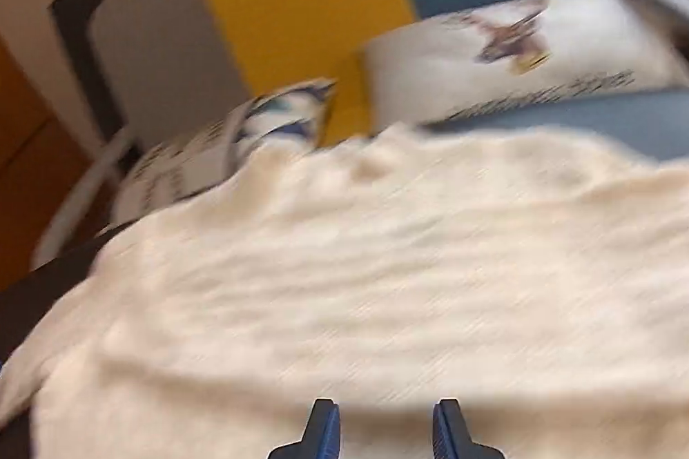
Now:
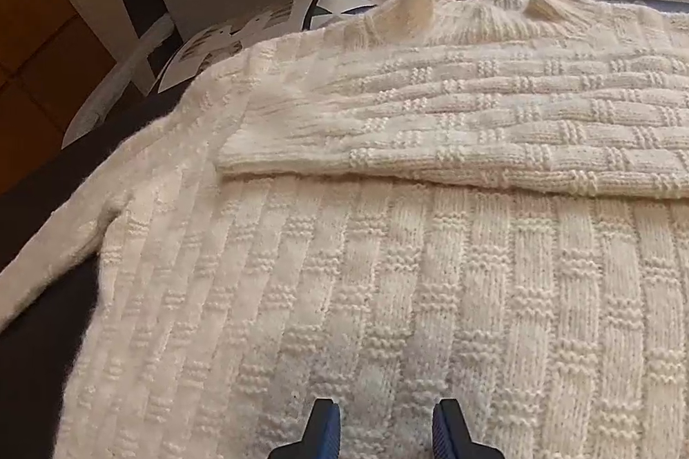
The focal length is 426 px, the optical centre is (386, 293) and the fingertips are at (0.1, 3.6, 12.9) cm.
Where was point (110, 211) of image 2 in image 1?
[43, 372]
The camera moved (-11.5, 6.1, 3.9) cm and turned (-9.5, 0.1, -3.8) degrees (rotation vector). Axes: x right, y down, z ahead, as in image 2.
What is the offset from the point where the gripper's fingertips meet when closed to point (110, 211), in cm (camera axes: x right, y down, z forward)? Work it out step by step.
Same point in image 1: (43, 372)
Lens distortion: too large to triangulate
Depth ~ 24.5 cm
Right of the camera ~ -19.0 cm
Down from the camera ~ -5.6 cm
From the fingertips = (right, down, depth) - fingertips = (-19.0, -5.6, 24.5) - (0.1, 3.6, 12.9) = (-19.1, -9.2, 11.6) cm
Between the fingers? no
